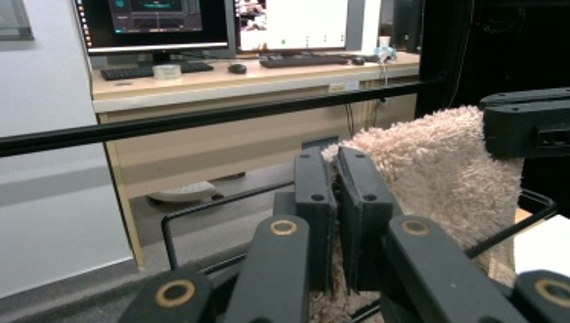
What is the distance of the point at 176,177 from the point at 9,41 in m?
0.659

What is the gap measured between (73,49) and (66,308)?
90.1 cm

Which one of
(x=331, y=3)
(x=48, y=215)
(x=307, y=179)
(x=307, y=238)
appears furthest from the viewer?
(x=331, y=3)

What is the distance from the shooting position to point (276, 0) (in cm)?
158.8

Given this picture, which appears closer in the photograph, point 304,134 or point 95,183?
point 95,183

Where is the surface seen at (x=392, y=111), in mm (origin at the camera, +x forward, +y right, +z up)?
(1711, 563, 260)

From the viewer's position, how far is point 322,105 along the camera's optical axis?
113.2 cm

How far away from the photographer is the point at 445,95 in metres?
1.405

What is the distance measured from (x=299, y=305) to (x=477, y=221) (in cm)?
15.1

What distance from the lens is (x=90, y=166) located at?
1.147 metres

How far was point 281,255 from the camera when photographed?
0.061 m

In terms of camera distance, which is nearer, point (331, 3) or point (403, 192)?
point (403, 192)

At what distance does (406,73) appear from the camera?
1.677 m

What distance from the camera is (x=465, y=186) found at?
161mm

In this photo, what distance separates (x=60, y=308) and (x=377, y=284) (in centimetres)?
148.6

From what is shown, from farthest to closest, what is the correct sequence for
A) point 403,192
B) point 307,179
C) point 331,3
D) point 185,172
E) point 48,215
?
point 331,3 → point 185,172 → point 48,215 → point 403,192 → point 307,179

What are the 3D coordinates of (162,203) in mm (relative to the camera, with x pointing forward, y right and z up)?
(1830, -668, -229)

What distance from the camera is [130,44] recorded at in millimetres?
1428

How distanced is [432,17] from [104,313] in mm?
1653

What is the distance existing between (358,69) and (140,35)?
0.981 m

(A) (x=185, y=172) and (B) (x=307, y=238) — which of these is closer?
(B) (x=307, y=238)

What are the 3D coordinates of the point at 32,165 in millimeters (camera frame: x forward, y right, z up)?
(1067, -798, -12)

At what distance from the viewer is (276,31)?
5.433ft
